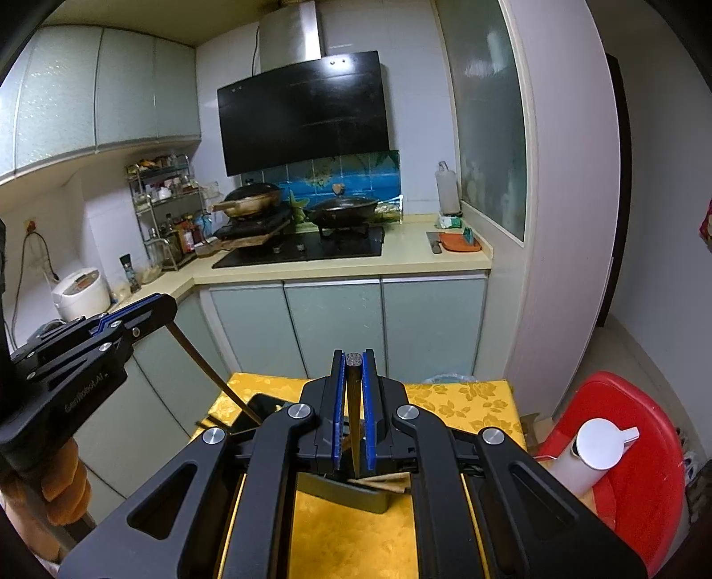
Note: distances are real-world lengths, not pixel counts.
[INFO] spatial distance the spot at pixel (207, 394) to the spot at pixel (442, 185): 58.7 inches.
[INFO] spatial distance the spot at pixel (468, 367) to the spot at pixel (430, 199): 33.1 inches.
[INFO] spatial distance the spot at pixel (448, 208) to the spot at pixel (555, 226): 29.1 inches.
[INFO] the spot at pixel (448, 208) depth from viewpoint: 47.8 inches.
